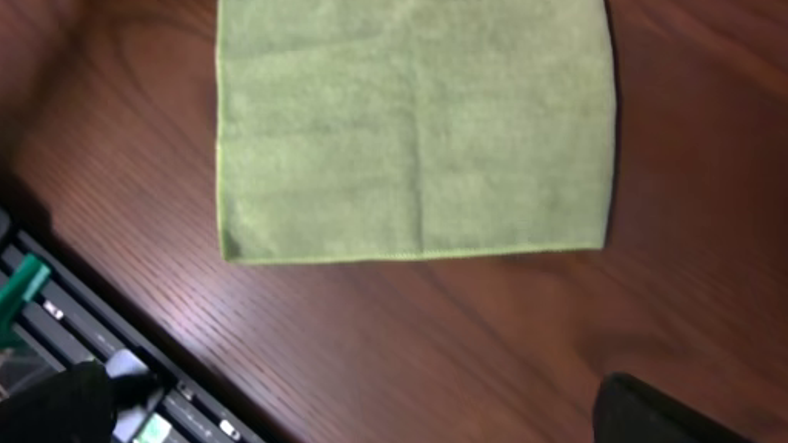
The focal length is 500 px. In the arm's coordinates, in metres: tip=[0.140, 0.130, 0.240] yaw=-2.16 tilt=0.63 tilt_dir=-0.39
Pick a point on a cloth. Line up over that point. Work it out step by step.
Cloth: pixel (417, 69)
Going straight down, the gripper lands at: (404, 346)
Error right in the picture ≈ 0.013 m
Error up in the picture ≈ 0.200 m
Picture right, in the arm's axes = (cos(yaw), sin(yaw)) = (cos(-2.16), sin(-2.16)) = (-0.556, -0.831)
Picture up, in the arm's axes = (-sin(yaw), cos(yaw)) = (0.831, -0.556)
Move = error right * picture right + error up * picture up = 0.013 * (-0.556, -0.831) + 0.200 * (0.831, -0.556) = (0.159, -0.122) m
New position = tip + move = (0.140, 0.130) + (0.159, -0.122) = (0.299, 0.008) m
Distance to move = sqrt(0.159^2 + (-0.122)^2) = 0.200 m
Already lined up (within 0.02 m)? 0.200 >= 0.02, so no
